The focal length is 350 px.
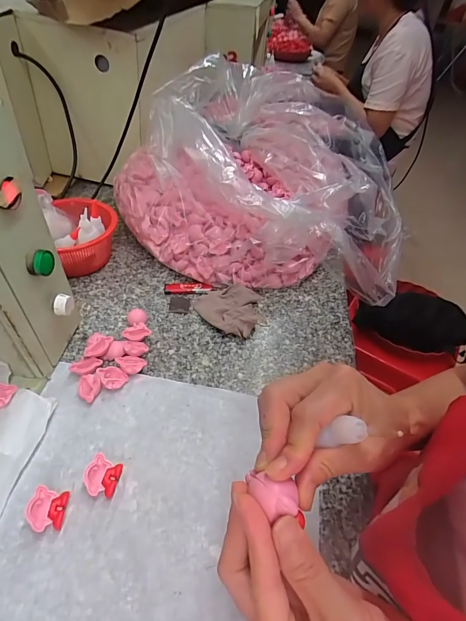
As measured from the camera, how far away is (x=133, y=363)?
44.6cm

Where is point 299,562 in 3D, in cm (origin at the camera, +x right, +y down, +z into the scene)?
(3.4, 12.9, 17.9)

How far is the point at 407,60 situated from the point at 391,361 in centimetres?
92.9

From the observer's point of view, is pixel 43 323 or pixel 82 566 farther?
pixel 43 323

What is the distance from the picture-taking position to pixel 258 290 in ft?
1.879

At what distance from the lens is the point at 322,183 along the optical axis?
66.2 cm

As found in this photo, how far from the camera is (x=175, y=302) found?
0.537 meters

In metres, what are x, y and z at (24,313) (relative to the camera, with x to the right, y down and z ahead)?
(-0.218, 0.004, 0.365)

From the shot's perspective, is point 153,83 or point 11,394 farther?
point 153,83

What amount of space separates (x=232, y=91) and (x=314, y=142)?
23.9cm

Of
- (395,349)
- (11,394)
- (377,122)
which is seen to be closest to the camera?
(11,394)

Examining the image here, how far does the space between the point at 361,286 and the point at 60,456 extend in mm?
510

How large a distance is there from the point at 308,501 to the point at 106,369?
30.2cm

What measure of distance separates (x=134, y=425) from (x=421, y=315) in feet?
2.178

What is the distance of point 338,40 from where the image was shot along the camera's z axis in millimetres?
2193

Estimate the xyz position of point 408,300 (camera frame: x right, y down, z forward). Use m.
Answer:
(0.394, -0.022, 0.787)

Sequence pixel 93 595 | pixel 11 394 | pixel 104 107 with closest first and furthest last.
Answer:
pixel 93 595, pixel 11 394, pixel 104 107

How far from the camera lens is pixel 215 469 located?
0.370 meters

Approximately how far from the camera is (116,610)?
11.32 inches

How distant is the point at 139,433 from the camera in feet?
1.285

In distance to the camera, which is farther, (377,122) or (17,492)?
(377,122)

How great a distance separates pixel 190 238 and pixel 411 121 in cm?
108.8

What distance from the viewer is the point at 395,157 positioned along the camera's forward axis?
1.292 metres
